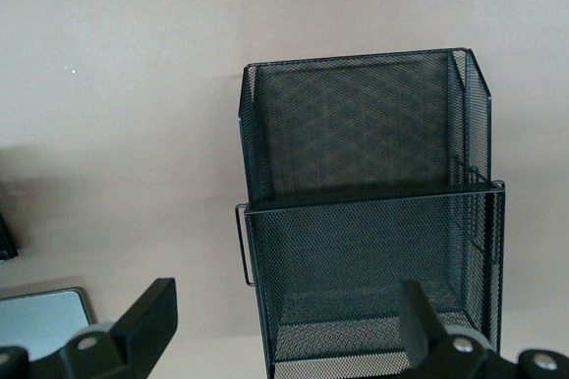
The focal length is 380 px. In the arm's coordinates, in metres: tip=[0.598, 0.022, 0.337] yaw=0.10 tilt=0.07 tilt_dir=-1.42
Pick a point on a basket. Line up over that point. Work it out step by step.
Basket: at (374, 194)
Going straight down, the gripper lands at: (305, 150)
Offset right in the image: about 0.069 m
Offset up in the image: about -0.018 m
Image right, in the arm's axes = (cos(yaw), sin(yaw)) = (cos(0.10), sin(0.10)) = (0.995, 0.100)
Image up, in the arm's axes = (-sin(yaw), cos(yaw)) = (-0.100, 0.995)
Move = offset right * image right + offset up * image up = 0.069 * (0.995, 0.100) + (-0.018) * (-0.100, 0.995) = (0.070, -0.011) m
New position = tip + move = (0.598, 0.022) + (0.070, -0.011) = (0.668, 0.011) m
Distance to move = sqrt(0.070^2 + (-0.011)^2) = 0.071 m
Lined up already (within 0.02 m)? 0.071 >= 0.02, so no
